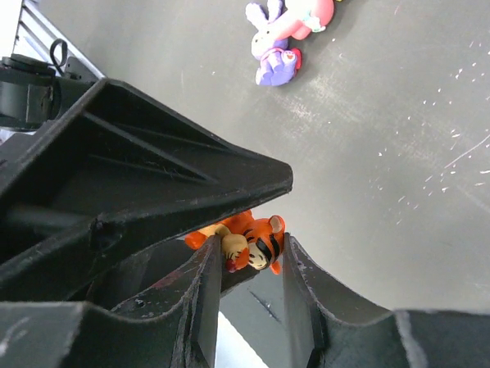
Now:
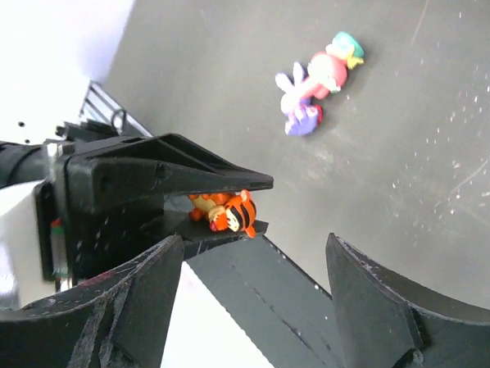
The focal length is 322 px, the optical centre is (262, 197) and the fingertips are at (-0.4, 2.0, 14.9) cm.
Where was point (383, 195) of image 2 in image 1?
[367, 164]
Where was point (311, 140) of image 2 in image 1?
[287, 92]
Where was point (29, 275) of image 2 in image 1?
out of view
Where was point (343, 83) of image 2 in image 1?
[329, 20]
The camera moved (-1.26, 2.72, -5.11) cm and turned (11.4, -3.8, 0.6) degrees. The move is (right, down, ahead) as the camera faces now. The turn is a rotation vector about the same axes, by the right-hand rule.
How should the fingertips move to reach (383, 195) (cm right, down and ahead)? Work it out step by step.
In image 1: (367, 164)
Lens distortion: small
Corrected for the turn = (367, 164) rotated by (-11.4, 3.8, -0.6) degrees = (391, 227)
Shift in y = 227 − 195 = 32 px
Pixels from centre = 227 − 197 = 30 px
Depth = (focal length × move down − pixels from centre × move ahead) ÷ shift = (322 × 2.72 − 30 × (-5.11)) ÷ 32 = (875.84 − (-153.3)) ÷ 32 = 1029.14 ÷ 32 = 32.2 cm
Right of the camera = (x − centre x) × depth ÷ focal length = (383 − 262) × 32.2 ÷ 322 = 12.1 cm
Down from the camera = (y − centre y) × depth ÷ focal length = (195 − 197) × 32.2 ÷ 322 = -0.2 cm
From the fingertips = (right, down, depth) − fingertips = (12.1, -0.2, 32.2) − (-0.4, 2.0, 14.9) = (12.5, -2.2, 17.3) cm
Is that point where the fingertips would close? no
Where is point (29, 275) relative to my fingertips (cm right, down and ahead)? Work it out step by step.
In image 1: out of view, so can't triangulate
Depth ≈ 13.9 cm
Right of the camera = (x − centre x) × depth ÷ focal length = (29 − 262) × 13.9 ÷ 322 = -10.1 cm
Down from the camera = (y − centre y) × depth ÷ focal length = (275 − 197) × 13.9 ÷ 322 = 3.4 cm
From the fingertips = (right, down, depth) − fingertips = (-10.1, 3.4, 13.9) − (-0.4, 2.0, 14.9) = (-9.7, 1.4, -1.0) cm
Is that point where the fingertips would close? no
